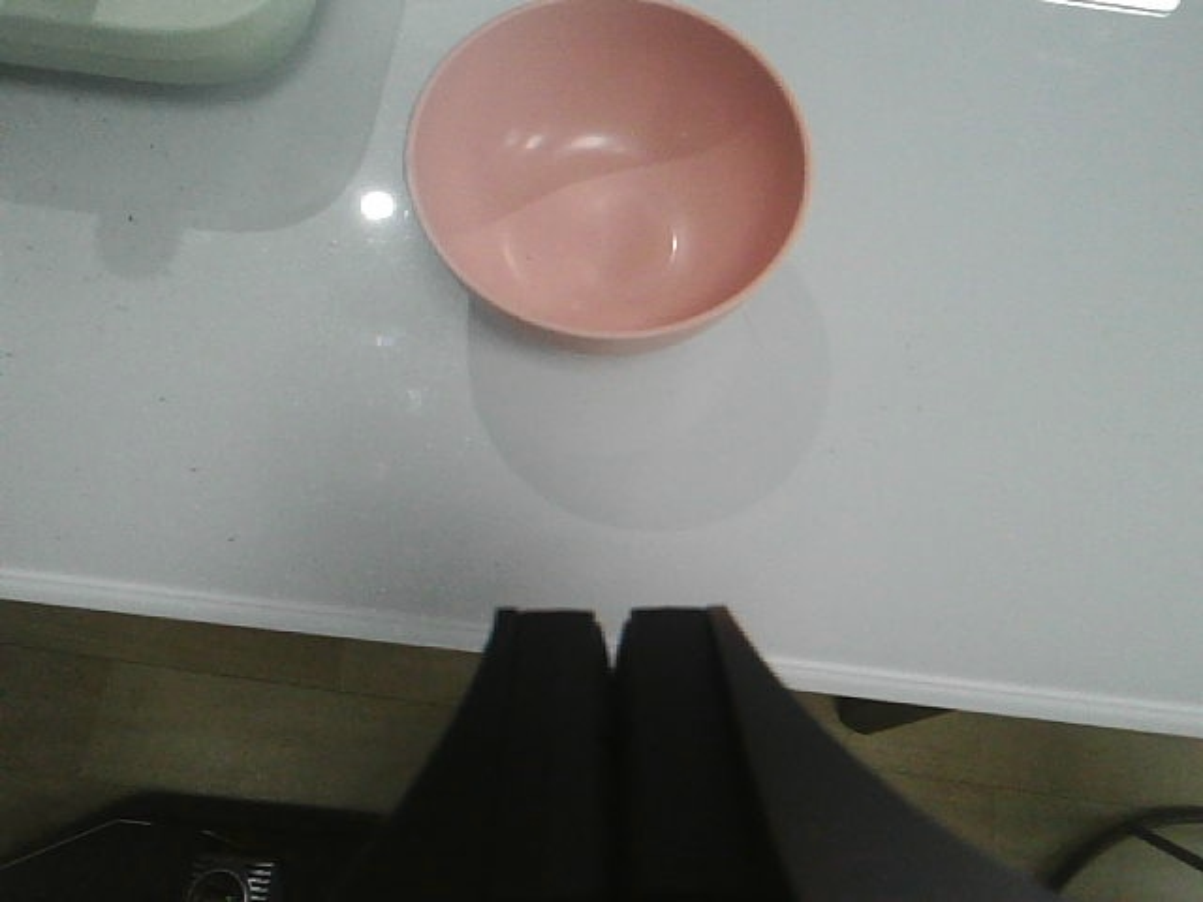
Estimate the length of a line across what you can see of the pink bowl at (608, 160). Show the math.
Physical span ≈ 13.2 cm
Opposite edges: (408, 170), (807, 170)
Apparent span = 807 - 408 = 399 px
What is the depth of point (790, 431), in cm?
33.8
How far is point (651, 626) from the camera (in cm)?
10.5
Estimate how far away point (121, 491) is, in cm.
31.9
